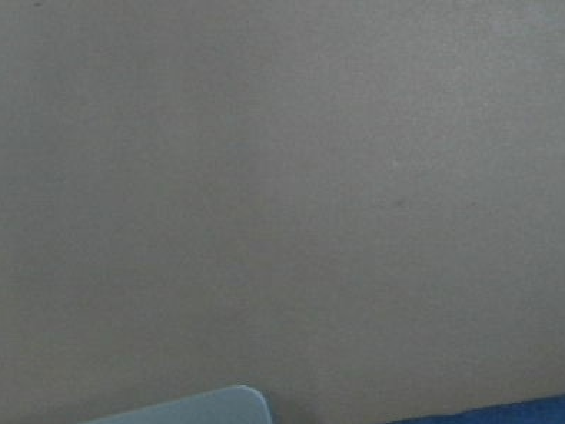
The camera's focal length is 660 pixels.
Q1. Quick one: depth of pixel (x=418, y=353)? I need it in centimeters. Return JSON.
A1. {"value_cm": 22.3}

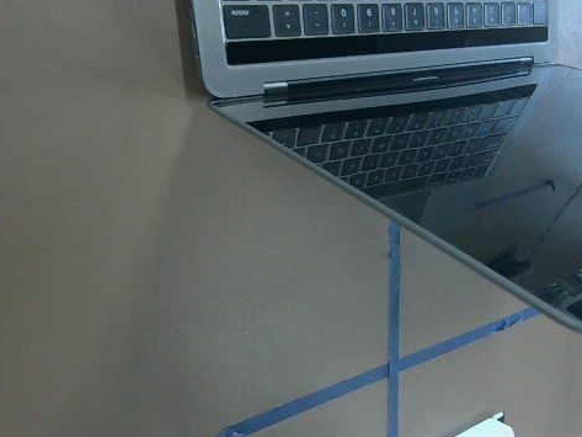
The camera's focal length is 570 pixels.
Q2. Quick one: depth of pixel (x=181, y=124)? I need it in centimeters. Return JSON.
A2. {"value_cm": 28.3}

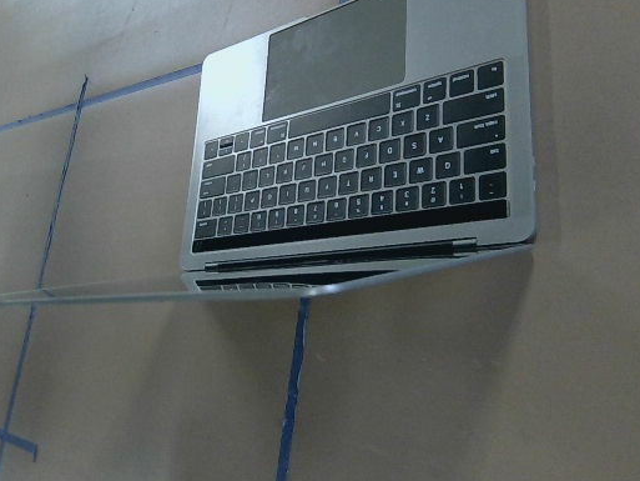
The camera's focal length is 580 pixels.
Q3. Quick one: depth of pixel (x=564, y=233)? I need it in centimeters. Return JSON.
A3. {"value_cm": 33.0}

